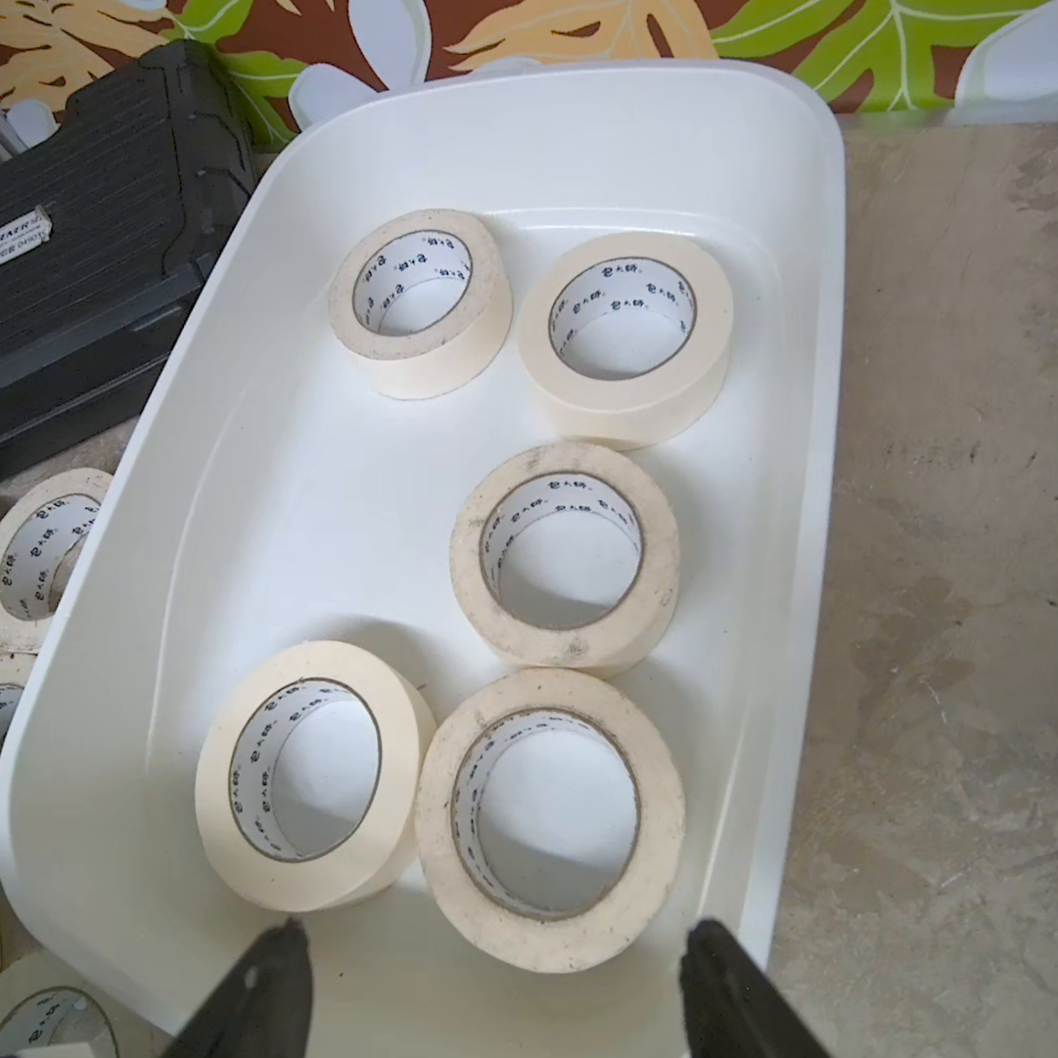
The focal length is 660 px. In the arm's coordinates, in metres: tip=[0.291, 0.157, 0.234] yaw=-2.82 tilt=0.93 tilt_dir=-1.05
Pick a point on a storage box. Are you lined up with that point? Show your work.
Storage box: at (242, 487)
Where the gripper would land if it went straight down: (604, 938)
Error right in the picture ~ -0.206 m
Error up in the picture ~ 0.226 m
Picture right, in the arm's axes = (cos(yaw), sin(yaw)) = (cos(-2.82), sin(-2.82)) = (-0.949, -0.316)
Picture up, in the arm's axes = (-sin(yaw), cos(yaw)) = (0.316, -0.949)
Move = error right * picture right + error up * picture up = -0.206 * (-0.949, -0.316) + 0.226 * (0.316, -0.949) = (0.267, -0.149) m
Target = tip + move = (0.291, 0.157) + (0.267, -0.149) = (0.558, 0.008) m
Length of the move = sqrt(0.267**2 + (-0.149)**2) = 0.306 m
Lined up (within 0.02 m)? 0.306 >= 0.02, so no
